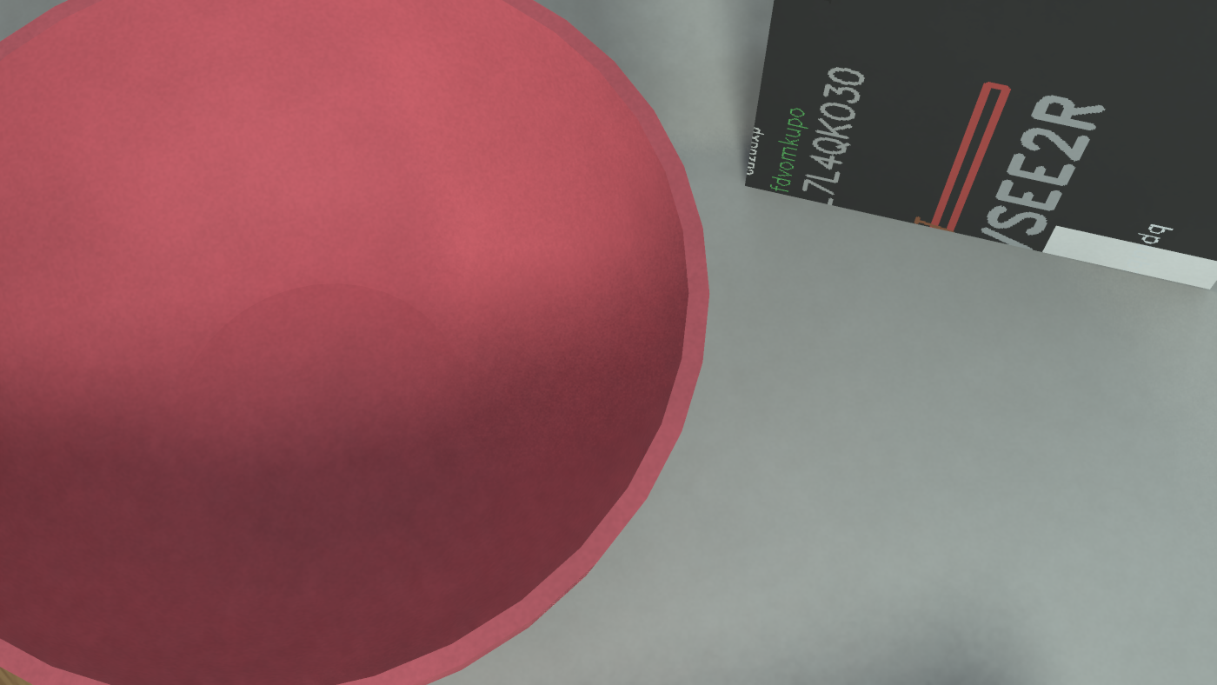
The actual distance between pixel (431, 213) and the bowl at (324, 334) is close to 29 mm.
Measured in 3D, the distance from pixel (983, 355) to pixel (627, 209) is 73 mm.
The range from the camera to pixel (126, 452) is 254 mm.
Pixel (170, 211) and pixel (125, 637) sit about 79 mm from each other.
